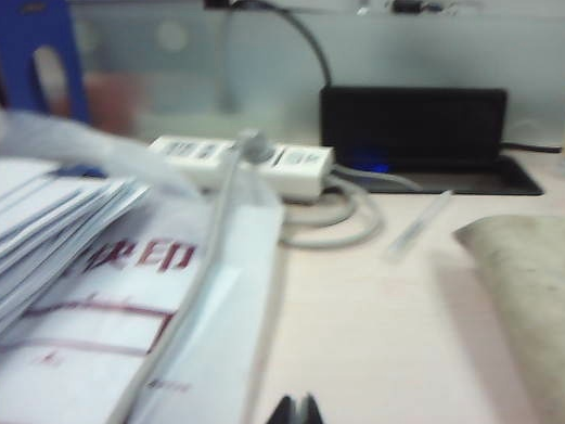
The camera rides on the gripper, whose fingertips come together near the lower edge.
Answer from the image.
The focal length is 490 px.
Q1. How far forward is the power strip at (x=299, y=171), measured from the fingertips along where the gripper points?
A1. About 14.8 in.

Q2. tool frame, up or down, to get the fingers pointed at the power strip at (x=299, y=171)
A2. Down.

